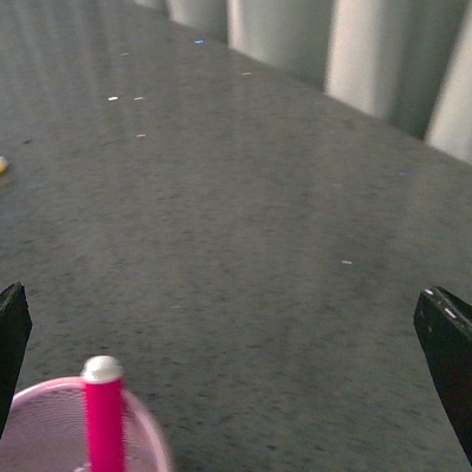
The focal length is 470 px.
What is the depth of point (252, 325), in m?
0.322
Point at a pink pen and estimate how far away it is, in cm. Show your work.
Location: (102, 372)
Opposite edges: (86, 414), (122, 413)
Size in the image = √((122 − 86)² + (414 − 413)²) = 36 px
True size ≈ 1.3 cm
Distance = focal length × true size / size in the image = 470 × 1.3 / 36 = 17.0 cm
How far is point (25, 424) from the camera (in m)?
0.208
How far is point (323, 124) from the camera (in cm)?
47.8
